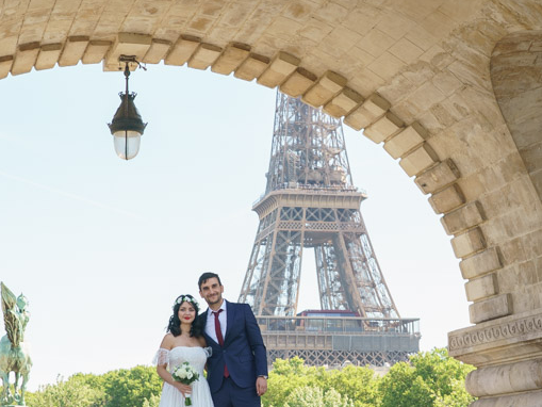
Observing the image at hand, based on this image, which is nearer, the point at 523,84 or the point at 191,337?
the point at 191,337

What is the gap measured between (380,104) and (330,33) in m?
1.43

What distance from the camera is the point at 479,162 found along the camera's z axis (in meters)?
14.7

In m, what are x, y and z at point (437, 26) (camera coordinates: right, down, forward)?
(1.91, -2.04, 13.44)

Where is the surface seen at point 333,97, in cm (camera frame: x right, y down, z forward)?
(85, -143, 1571)

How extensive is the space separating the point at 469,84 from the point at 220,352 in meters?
6.04

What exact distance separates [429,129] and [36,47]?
5.26 m

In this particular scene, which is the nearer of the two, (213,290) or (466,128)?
(213,290)

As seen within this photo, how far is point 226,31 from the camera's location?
15.0 meters

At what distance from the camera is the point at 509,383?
1457 centimetres

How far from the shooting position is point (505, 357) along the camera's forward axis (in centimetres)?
1481

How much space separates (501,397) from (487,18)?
498 cm

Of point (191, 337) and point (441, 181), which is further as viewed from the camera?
point (441, 181)

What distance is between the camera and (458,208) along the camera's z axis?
608 inches

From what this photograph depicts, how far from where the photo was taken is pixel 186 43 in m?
15.4

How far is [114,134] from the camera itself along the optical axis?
584 inches

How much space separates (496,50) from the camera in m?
13.6

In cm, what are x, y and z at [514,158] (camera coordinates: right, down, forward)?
(293, -54, 1408)

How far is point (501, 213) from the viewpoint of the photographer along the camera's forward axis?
14.8 meters

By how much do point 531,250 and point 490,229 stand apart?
2.76 ft

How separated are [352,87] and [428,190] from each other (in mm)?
1736
